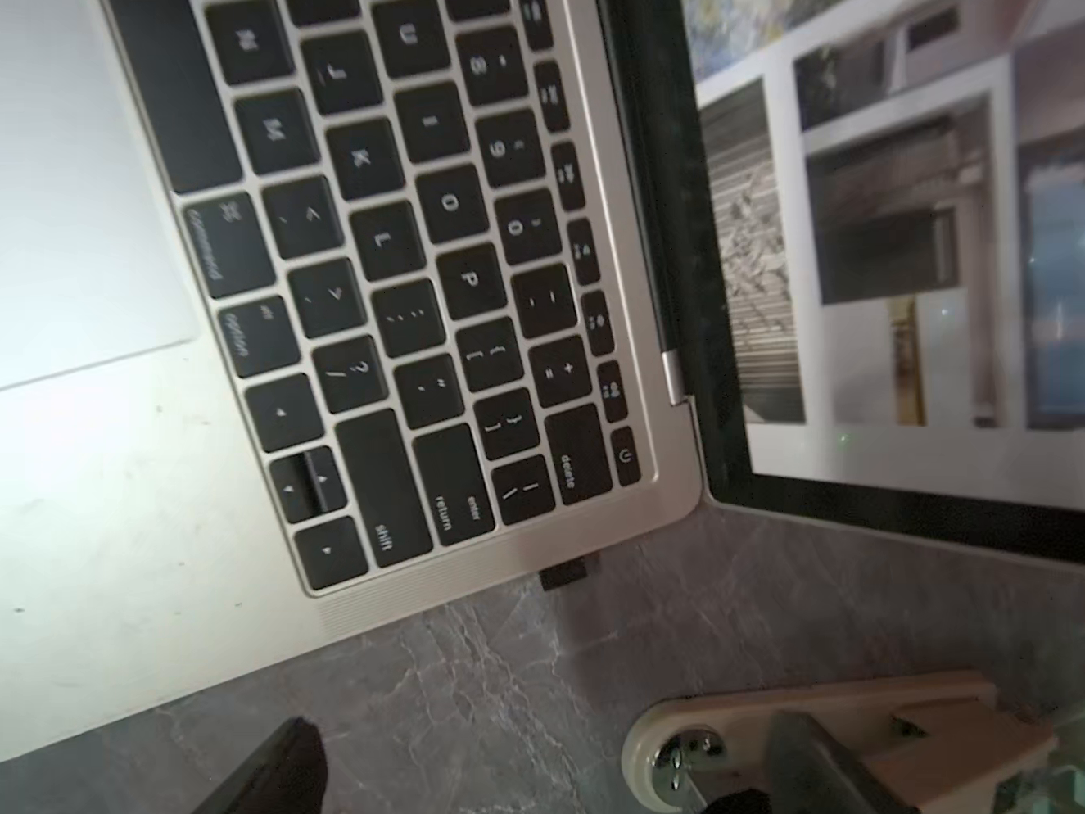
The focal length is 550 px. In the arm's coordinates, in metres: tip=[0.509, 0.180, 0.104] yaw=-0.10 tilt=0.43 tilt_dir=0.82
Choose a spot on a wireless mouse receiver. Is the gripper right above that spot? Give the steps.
Wireless mouse receiver: at (567, 571)
Going straight down, the gripper lands at: (479, 588)
Offset right in the picture ~ 0.029 m
Offset up in the picture ~ 0.001 m
Picture right, in the arm's axes = (cos(yaw), sin(yaw)) = (cos(-0.10), sin(-0.10)) = (0.995, -0.100)
Picture up, in the arm's axes = (-sin(yaw), cos(yaw)) = (0.100, 0.995)
Move = offset right * picture right + offset up * picture up = 0.029 * (0.995, -0.100) + 0.001 * (0.100, 0.995) = (0.029, -0.002) m
New position = tip + move = (0.509, 0.180) + (0.029, -0.002) = (0.538, 0.178) m
Length of the move = sqrt(0.029**2 + (-0.002)**2) = 0.029 m
Lined up (within 0.02 m)? 0.029 >= 0.02, so no
